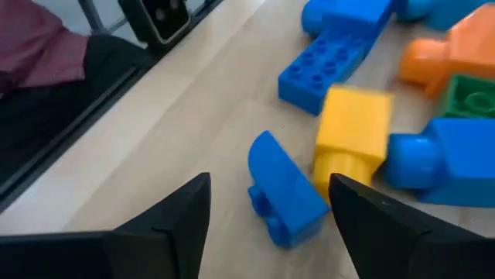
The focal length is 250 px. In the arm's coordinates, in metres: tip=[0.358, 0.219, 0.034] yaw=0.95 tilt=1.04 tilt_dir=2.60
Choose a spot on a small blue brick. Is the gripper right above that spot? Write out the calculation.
Small blue brick: at (285, 190)
Going straight down, the gripper lands at: (273, 183)
Error right in the image ≈ 0.004 m
Error up in the image ≈ -0.004 m
Image right, in the arm's axes = (cos(yaw), sin(yaw)) = (cos(0.95), sin(0.95)) = (0.582, 0.813)
Image up, in the arm's axes = (-sin(yaw), cos(yaw)) = (-0.813, 0.582)
Move = error right * image right + error up * image up = 0.004 * (0.582, 0.813) + (-0.004) * (-0.813, 0.582) = (0.006, 0.001) m
New position = tip + move = (0.358, 0.219) + (0.006, 0.001) = (0.364, 0.220) m
Length of the move = sqrt(0.006^2 + 0.001^2) = 0.006 m
Lined up (within 0.02 m)? 0.006 < 0.02, so yes
